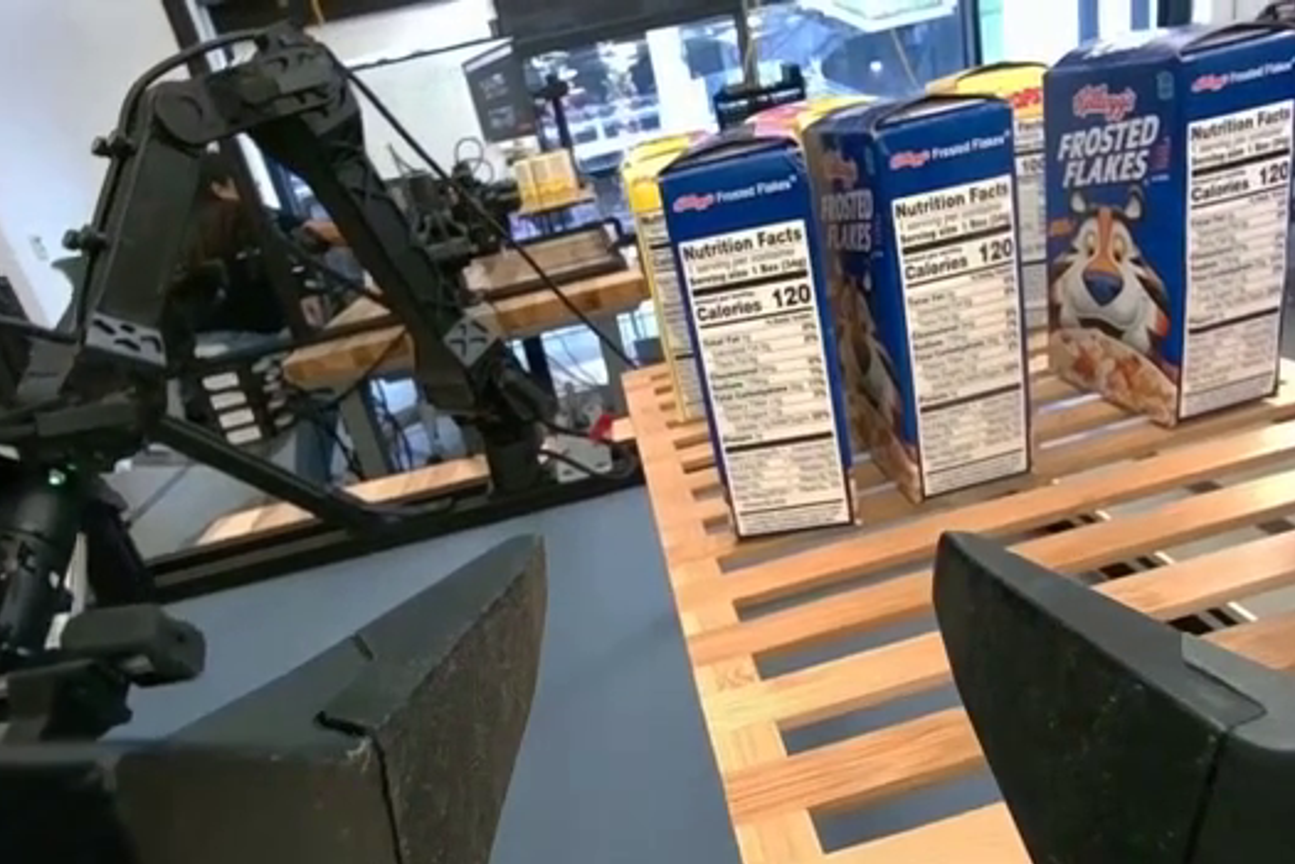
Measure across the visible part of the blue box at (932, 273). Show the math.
Actual span ≈ 12.1 cm
Edges: (905, 101), (966, 486)
Span in the image = √((966 - 905)² + (486 - 101)²) = 390 px
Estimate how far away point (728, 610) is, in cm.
23.8
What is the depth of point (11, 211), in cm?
319.3
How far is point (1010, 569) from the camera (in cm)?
9.2
